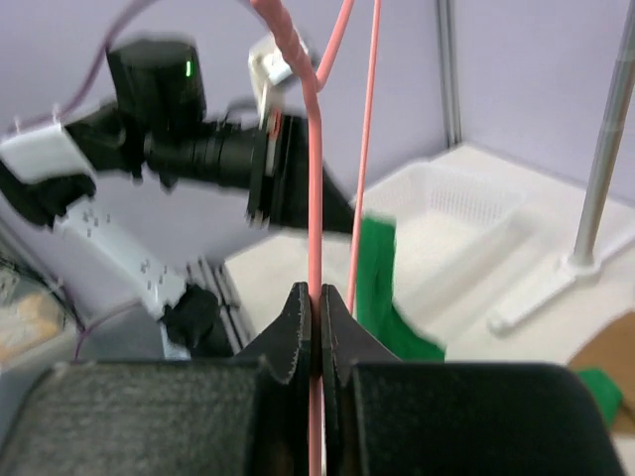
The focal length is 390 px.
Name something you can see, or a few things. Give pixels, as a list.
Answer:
- pink hanger [316, 198]

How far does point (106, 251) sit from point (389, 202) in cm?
52.3

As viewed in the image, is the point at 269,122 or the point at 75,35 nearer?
the point at 269,122

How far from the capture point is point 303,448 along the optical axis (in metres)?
0.06

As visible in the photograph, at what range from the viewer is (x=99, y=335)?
808 millimetres

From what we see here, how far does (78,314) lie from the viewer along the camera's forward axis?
86.1 centimetres

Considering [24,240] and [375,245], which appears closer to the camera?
[375,245]

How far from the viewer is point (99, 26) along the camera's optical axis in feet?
2.08

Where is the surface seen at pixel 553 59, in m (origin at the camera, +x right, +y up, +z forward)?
(0.427, 0.338, 0.707)

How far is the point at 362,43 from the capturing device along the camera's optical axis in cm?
84.2

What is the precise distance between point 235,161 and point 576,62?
67.3 centimetres

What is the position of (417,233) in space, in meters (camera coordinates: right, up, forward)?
(0.195, 0.018, 0.792)

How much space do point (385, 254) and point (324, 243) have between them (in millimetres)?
418

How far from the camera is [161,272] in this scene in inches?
22.66

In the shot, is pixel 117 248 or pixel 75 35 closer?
pixel 117 248

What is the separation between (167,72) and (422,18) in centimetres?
77.7

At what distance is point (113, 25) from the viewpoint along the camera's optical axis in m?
0.64

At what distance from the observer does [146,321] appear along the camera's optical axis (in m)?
0.81
